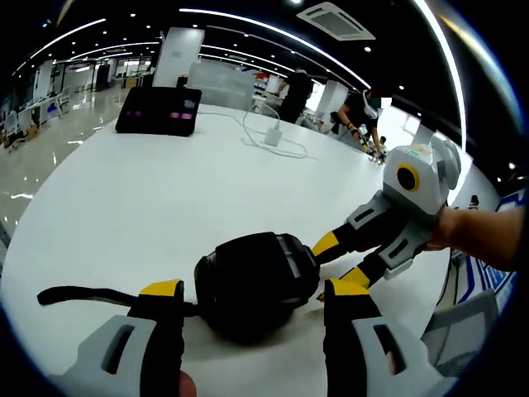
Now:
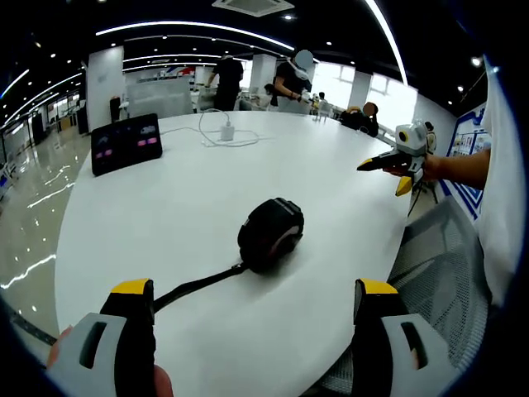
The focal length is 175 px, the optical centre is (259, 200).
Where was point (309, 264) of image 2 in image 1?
[297, 342]
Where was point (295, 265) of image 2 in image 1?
[275, 338]
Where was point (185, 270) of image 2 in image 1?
[128, 273]
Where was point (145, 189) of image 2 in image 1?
[151, 162]
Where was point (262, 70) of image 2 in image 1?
[332, 98]
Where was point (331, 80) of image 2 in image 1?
[396, 127]
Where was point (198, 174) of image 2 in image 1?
[217, 168]
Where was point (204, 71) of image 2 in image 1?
[277, 82]
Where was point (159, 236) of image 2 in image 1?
[129, 217]
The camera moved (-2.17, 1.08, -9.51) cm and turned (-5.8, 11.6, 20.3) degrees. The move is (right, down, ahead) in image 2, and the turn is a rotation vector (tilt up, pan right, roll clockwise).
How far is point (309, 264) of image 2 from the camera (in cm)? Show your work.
In image 1: (297, 342)
Lens distortion: too large to triangulate
Depth ≈ 23.8 cm
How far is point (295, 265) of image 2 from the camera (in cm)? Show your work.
In image 1: (275, 338)
Lens distortion: too large to triangulate
Depth ≈ 23.3 cm
